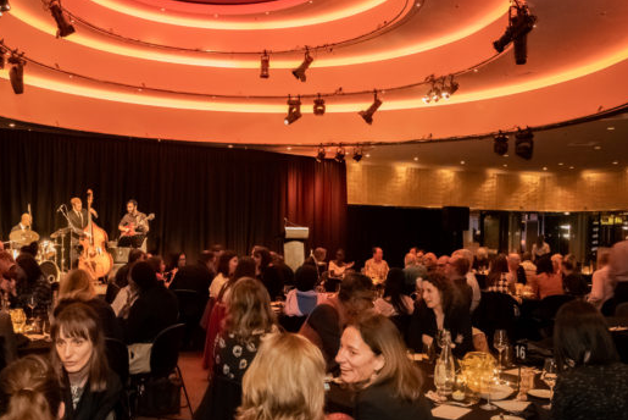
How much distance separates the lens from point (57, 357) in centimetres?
312

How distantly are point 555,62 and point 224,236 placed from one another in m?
8.46

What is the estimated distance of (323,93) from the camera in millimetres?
13771

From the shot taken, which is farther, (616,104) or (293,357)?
(616,104)

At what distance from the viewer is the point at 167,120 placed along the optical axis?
48.1 feet

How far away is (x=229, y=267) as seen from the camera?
8885 mm

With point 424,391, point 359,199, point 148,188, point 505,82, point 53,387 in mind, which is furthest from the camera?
point 359,199

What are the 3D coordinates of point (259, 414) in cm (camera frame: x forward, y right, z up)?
(214, -18, -66)

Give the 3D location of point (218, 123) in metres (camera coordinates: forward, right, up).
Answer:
(15.16, -2.17, 1.95)

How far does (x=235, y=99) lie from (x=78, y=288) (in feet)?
32.1

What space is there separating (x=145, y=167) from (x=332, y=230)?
5618 millimetres

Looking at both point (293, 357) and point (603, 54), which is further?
point (603, 54)

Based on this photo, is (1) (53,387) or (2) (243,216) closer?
(1) (53,387)

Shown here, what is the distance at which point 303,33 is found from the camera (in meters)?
11.7

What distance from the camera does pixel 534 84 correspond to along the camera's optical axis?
1272 cm

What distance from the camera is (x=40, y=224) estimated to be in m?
13.3

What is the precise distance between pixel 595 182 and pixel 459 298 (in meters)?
16.8

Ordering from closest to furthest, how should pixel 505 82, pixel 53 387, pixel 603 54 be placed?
pixel 53 387, pixel 603 54, pixel 505 82

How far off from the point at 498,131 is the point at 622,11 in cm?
496

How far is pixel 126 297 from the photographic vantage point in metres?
6.69

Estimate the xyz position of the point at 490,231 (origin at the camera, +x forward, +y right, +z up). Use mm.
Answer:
(21279, 5450, -680)

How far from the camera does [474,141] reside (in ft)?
48.0

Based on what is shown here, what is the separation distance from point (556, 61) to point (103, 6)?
7281mm
